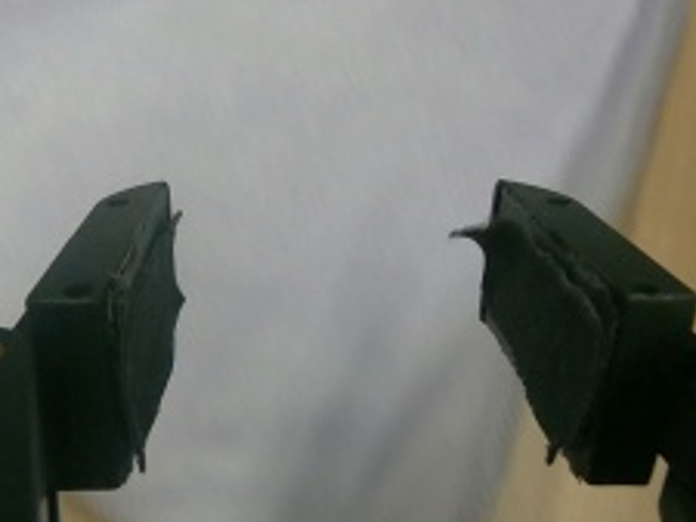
Looking at this photo, would you say the surface at (279, 403) is nearer to the camera than the surface at (688, 146)? Reply YES or NO. YES
Which is the more faraway one, the surface at (78, 261) or the white towel near (249, 60)? The white towel near (249, 60), I'd say.
Order the surface at (81, 264) and the surface at (604, 162) by distance to the camera: which is closest? The surface at (81, 264) is the nearer one.
How far is the surface at (511, 44) from me, looking through this camera (m)? 0.247m from the camera.
How far does the camera sit from the surface at (555, 152) (m)? I'd say 0.223m.
